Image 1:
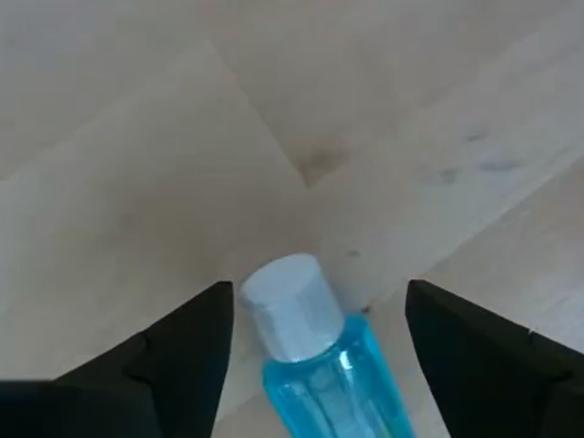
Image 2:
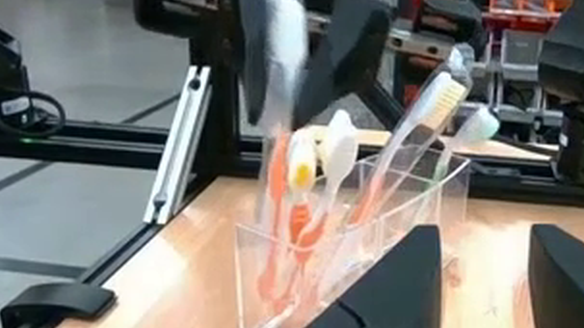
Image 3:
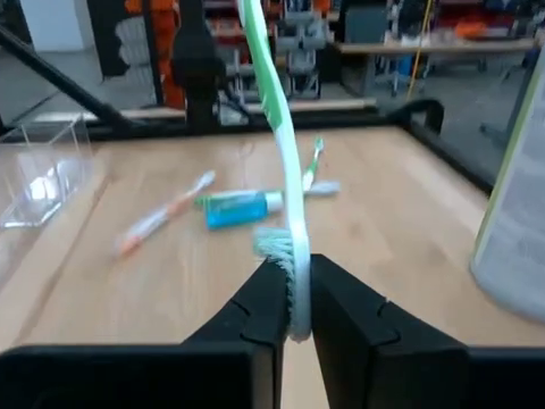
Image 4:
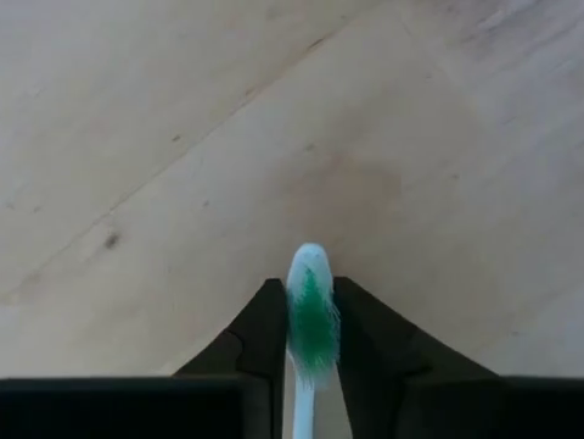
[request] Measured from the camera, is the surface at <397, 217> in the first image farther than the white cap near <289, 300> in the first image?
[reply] Yes
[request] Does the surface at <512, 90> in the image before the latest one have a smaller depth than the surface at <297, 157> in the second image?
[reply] No
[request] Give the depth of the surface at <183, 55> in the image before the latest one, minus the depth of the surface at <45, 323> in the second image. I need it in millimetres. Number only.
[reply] 151
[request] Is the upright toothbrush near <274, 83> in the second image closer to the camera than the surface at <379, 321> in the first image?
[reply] No
